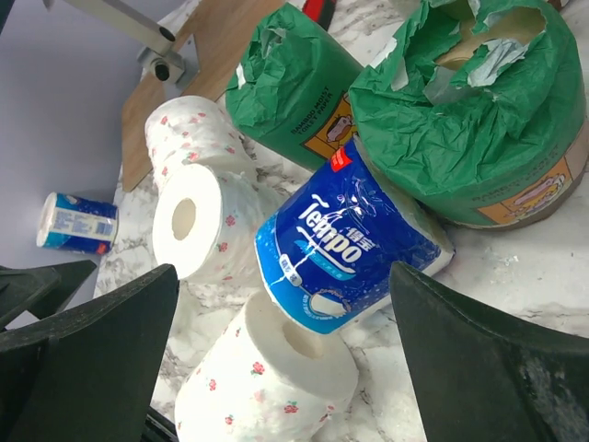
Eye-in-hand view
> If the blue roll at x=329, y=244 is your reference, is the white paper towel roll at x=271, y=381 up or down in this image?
down
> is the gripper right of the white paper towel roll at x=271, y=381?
yep
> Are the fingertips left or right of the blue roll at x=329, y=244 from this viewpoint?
left
